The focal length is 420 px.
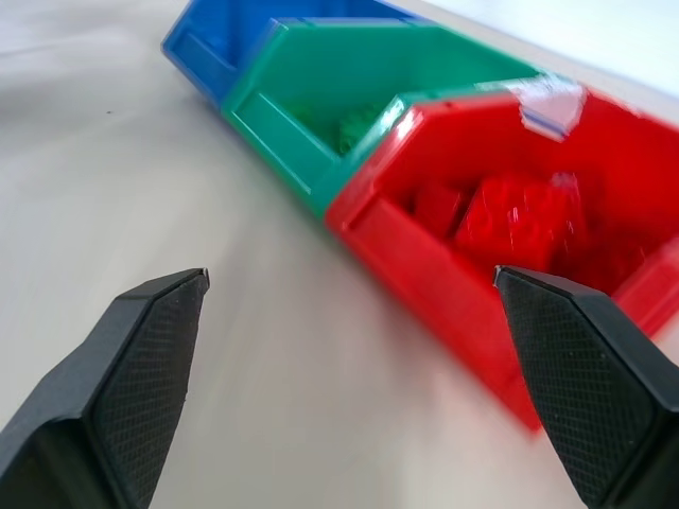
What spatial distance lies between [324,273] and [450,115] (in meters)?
0.09

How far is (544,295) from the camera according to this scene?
0.08 meters

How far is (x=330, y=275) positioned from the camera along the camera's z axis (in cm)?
20.5

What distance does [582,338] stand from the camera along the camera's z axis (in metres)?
0.07

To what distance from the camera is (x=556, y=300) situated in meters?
0.08

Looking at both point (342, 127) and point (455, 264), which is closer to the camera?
point (455, 264)

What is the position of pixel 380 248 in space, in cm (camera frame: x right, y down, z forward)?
(2.0, -0.2, 17.8)

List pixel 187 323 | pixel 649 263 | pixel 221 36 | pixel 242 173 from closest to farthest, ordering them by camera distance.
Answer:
pixel 187 323 → pixel 649 263 → pixel 242 173 → pixel 221 36

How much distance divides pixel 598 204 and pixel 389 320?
145 millimetres

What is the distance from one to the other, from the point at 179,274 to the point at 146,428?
0.03 m

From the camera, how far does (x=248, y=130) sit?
0.24m

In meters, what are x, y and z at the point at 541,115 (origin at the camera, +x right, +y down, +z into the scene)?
(0.112, -0.075, 0.224)

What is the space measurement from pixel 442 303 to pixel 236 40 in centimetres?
29.1

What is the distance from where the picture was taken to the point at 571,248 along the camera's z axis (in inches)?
6.98

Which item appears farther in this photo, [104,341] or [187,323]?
[187,323]

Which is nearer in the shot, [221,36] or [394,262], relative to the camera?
[394,262]

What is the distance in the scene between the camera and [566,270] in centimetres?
18.5

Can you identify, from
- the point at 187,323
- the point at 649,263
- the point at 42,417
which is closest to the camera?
the point at 42,417

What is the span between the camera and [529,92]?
21.7cm

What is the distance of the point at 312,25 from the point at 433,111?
11.7 cm

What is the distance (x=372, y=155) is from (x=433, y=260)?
55mm

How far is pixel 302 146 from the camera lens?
8.48 inches

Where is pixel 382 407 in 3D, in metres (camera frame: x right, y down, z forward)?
(0.018, 0.057, 0.156)
